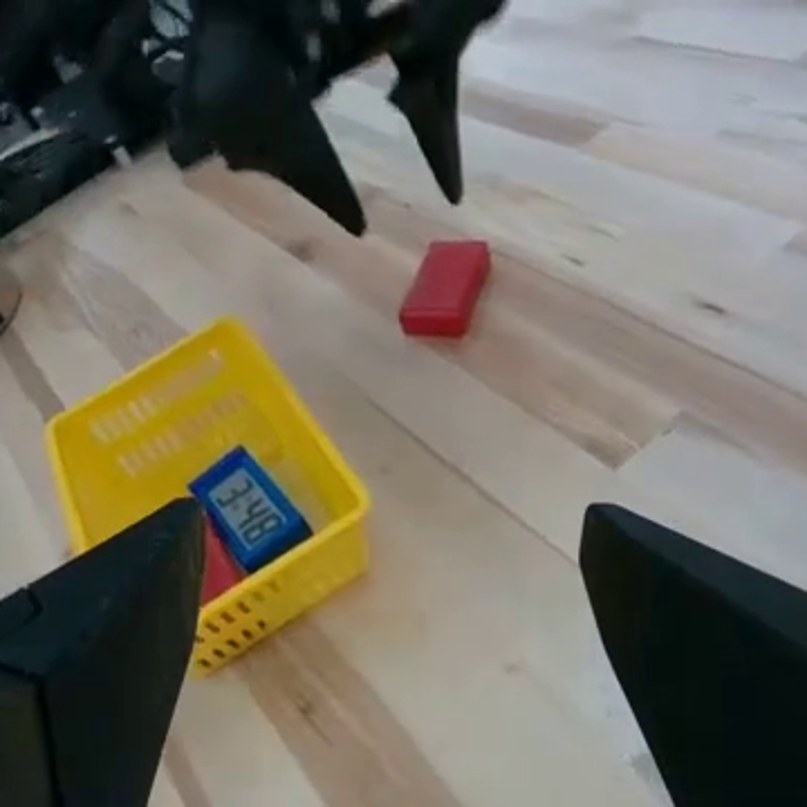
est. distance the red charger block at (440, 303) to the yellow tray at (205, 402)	5.4 inches.
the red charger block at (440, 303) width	1.4 inches.
